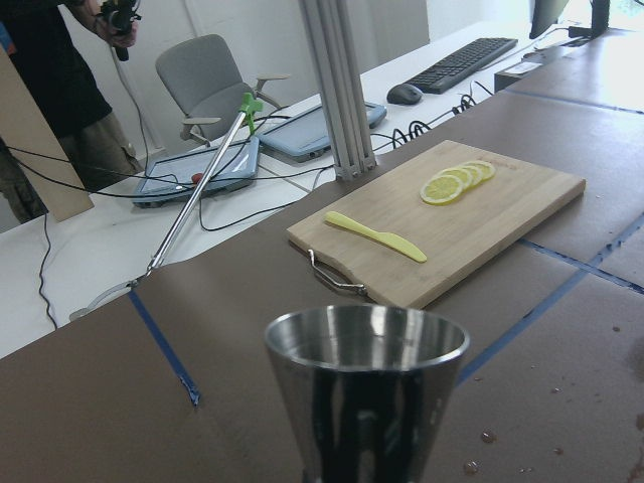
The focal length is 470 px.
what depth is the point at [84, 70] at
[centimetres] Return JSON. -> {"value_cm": 138}
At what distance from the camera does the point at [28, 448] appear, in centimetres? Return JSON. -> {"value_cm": 45}
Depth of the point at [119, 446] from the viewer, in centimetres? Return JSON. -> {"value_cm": 44}
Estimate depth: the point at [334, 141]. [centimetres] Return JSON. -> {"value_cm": 73}
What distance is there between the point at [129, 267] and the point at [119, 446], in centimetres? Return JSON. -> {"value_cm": 51}
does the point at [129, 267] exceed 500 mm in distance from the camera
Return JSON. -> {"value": true}
